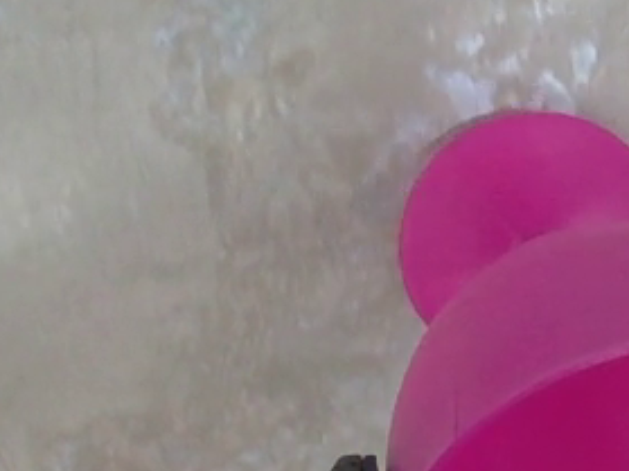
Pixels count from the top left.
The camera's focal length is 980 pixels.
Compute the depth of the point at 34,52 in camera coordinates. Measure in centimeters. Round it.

About 28 cm.

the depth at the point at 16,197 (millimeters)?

About 291 mm.

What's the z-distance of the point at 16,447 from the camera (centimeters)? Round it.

About 31 cm.

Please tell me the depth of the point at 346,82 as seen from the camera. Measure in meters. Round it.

About 0.28 m.

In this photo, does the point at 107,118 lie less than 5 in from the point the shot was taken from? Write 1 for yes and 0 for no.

0

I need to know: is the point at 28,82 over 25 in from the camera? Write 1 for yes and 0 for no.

0

